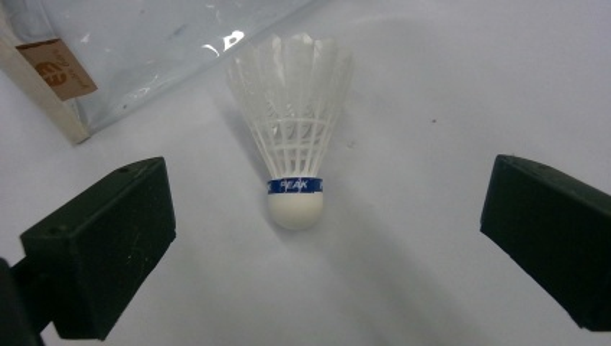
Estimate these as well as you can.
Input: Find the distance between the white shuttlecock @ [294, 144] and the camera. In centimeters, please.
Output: Depth: 15.0 centimeters.
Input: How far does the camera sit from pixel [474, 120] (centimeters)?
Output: Around 17.1 centimeters.
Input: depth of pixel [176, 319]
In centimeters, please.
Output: Pixel [176, 319] sits about 14.3 centimeters away.
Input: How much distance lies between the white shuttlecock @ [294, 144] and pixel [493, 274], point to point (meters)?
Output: Around 0.109 meters, point to point.
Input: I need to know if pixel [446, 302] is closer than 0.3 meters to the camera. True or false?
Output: True.
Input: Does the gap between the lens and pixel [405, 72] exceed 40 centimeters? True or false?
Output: False.
